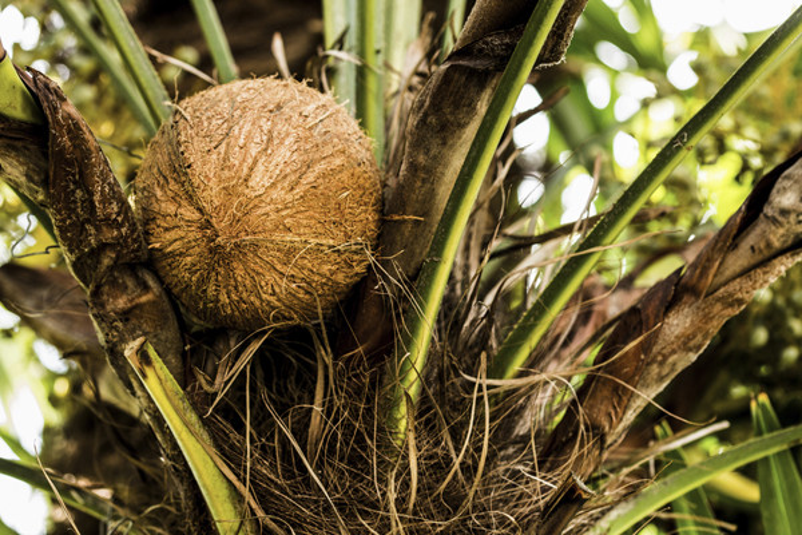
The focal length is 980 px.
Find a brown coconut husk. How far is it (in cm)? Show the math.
Position in the image: (259, 203)
Edge pixels: (251, 327), (268, 78)
Size in the image = √((268 − 251)² + (327 − 78)²) = 250 px
True size ≈ 12.5 cm
Distance = focal length × true size ÷ size in the image = 980 × 12.5 ÷ 250 = 49.0 cm
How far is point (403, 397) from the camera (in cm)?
51.4
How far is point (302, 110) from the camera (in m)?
0.512
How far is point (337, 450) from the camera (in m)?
0.524
